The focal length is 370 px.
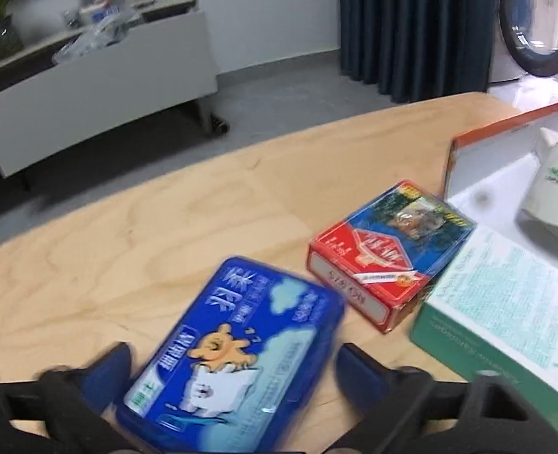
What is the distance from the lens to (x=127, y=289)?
0.20m

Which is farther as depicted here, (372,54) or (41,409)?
(372,54)

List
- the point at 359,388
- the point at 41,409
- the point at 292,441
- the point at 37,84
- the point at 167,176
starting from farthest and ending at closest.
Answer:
the point at 37,84
the point at 167,176
the point at 292,441
the point at 359,388
the point at 41,409

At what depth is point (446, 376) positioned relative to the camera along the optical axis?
148 mm

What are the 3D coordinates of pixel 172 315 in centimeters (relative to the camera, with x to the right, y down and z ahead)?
(-5.5, 4.5, 18.3)

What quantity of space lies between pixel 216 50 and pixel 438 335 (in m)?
1.48

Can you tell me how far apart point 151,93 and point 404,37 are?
0.90m

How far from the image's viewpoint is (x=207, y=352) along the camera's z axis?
0.13 metres

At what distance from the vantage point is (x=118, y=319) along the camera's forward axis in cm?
18.1

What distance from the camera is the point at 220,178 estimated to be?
27.3cm

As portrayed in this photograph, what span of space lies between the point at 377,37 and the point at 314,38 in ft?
1.18

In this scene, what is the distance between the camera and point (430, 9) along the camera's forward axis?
1.04m

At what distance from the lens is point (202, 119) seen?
44.58 inches

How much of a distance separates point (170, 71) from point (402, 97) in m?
0.87

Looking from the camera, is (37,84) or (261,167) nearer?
(261,167)

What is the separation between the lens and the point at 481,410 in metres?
0.07

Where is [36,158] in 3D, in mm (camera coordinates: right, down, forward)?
(-587, -186, 765)

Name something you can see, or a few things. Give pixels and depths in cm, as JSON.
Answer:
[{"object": "wooden table", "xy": [118, 243], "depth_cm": 22.6}]
